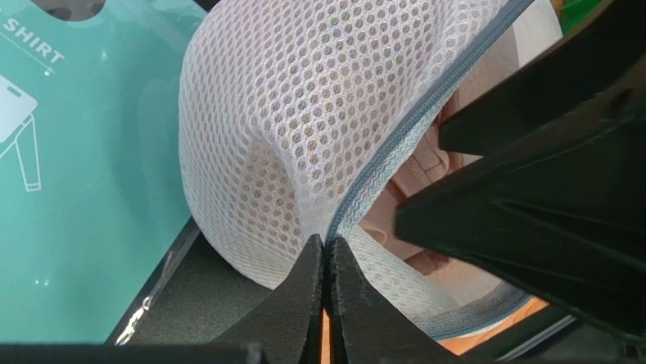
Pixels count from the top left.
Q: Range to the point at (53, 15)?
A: About 23 cm.
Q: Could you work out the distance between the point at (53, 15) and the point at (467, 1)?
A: About 17 cm.
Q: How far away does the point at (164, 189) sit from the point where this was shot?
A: About 24 cm.
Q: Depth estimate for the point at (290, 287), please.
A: About 11 cm.
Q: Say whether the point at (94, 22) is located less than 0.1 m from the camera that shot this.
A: No.
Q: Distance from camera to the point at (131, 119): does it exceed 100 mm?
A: Yes.
